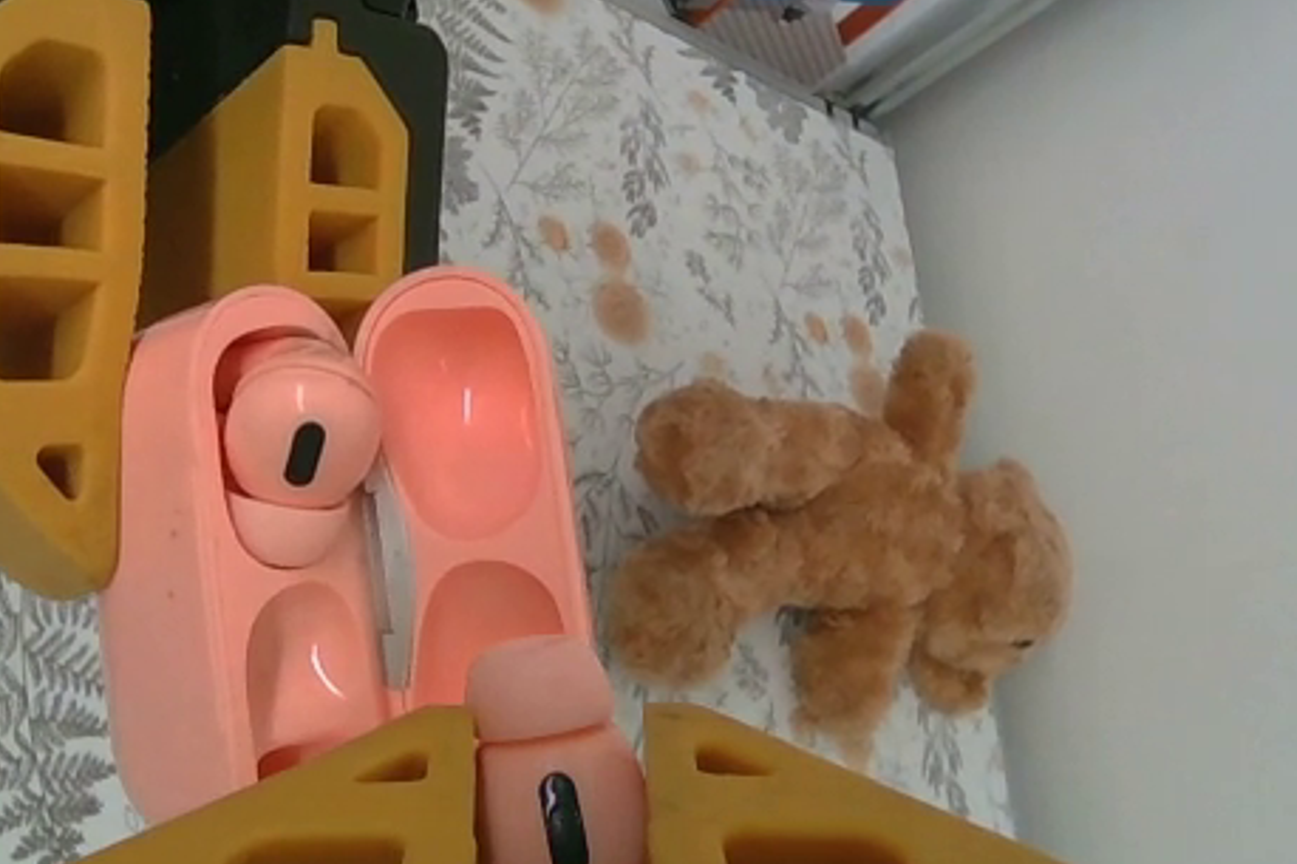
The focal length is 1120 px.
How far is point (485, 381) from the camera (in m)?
0.123
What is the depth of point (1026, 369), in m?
0.755
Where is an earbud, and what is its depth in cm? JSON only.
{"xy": [562, 786], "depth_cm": 8.6}
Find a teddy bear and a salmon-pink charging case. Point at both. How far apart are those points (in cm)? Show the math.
Teddy bear: pixel (921, 567), depth ≈ 56.6 cm
Salmon-pink charging case: pixel (242, 604), depth ≈ 11.0 cm
Gap across the image ≈ 23.2 cm
Depth gap = 56.6 - 11.0 = 45.6 cm
Total distance = √(gap across the image² + depth gap²) = √(23.2² + 45.6²) = 51.2 cm
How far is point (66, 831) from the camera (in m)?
0.365
